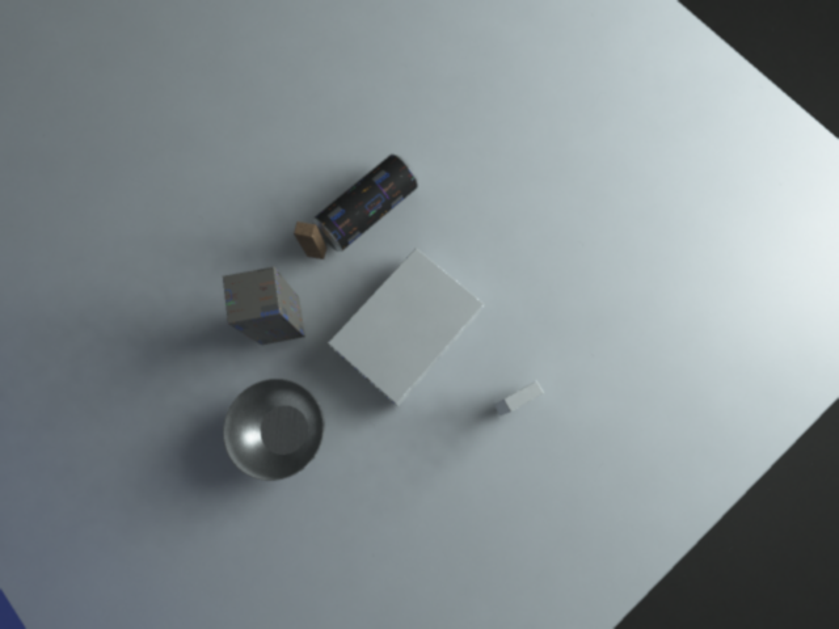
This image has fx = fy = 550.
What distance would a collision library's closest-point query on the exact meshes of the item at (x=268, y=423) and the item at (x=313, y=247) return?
16 centimetres
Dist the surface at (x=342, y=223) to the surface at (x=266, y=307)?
15 centimetres
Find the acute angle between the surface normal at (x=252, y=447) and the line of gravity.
44 degrees
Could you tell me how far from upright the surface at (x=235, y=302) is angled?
90 degrees
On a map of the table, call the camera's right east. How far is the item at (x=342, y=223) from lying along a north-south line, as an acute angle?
48 degrees
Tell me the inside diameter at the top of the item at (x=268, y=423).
11 centimetres
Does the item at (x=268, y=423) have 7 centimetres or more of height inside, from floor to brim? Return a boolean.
false
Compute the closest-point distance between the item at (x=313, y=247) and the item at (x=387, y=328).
9 centimetres
